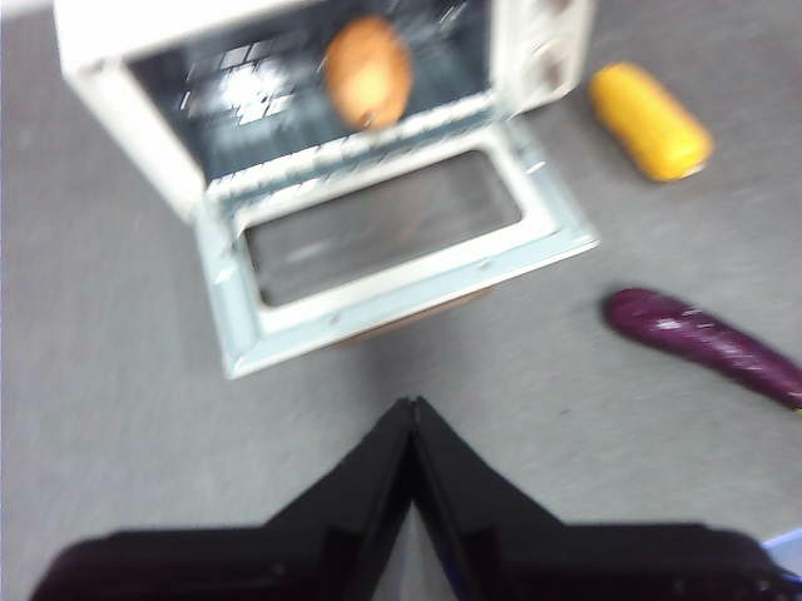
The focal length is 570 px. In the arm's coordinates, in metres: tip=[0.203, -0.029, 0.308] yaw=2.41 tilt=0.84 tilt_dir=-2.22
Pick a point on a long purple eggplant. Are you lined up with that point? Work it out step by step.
Long purple eggplant: at (647, 316)
Where the gripper would land if it went straight down: (458, 546)
Error right in the image ~ 0.146 m
Error up in the image ~ 0.150 m
Image right, in the arm's axes = (cos(yaw), sin(yaw)) = (cos(2.41), sin(2.41)) = (-0.744, 0.668)
Image up, in the arm's axes = (-sin(yaw), cos(yaw)) = (-0.668, -0.744)
Move = error right * image right + error up * image up = 0.146 * (-0.744, 0.668) + 0.150 * (-0.668, -0.744) = (-0.209, -0.014) m
New position = tip + move = (0.203, -0.029) + (-0.209, -0.014) = (-0.006, -0.043) m
Distance to move = sqrt((-0.209)**2 + (-0.014)**2) = 0.209 m
Lined up (within 0.02 m)? 0.209 >= 0.02, so no
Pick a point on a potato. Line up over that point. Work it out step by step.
Potato: at (369, 68)
Where the gripper would land if it went straight down: (458, 546)
Error right in the image ~ -0.046 m
Error up in the image ~ 0.310 m
Image right, in the arm's axes = (cos(yaw), sin(yaw)) = (cos(2.41), sin(2.41)) = (-0.744, 0.668)
Image up, in the arm's axes = (-sin(yaw), cos(yaw)) = (-0.668, -0.744)
Move = error right * image right + error up * image up = -0.046 * (-0.744, 0.668) + 0.310 * (-0.668, -0.744) = (-0.173, -0.261) m
New position = tip + move = (0.203, -0.029) + (-0.173, -0.261) = (0.030, -0.290) m
Distance to move = sqrt((-0.173)**2 + (-0.261)**2) = 0.313 m
Lined up to begin with (within 0.02 m)? 0.313 >= 0.02, so no
